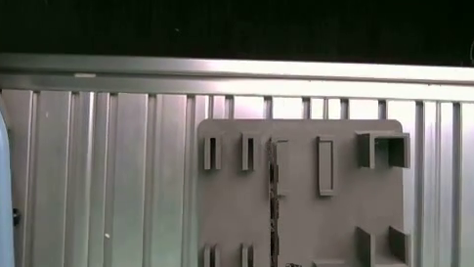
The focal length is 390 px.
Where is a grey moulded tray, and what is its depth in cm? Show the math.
Position in the image: (340, 166)
Endpoints: (199, 222), (402, 222)
Apparent span = 402 - 199 = 203 px
Actual span: about 20.3 cm
Depth = focal length * actual span / apparent span = 390 * 20.3 / 203 = 39.0 cm
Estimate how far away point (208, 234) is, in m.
0.39
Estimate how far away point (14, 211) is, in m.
0.37
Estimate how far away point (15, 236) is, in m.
0.39
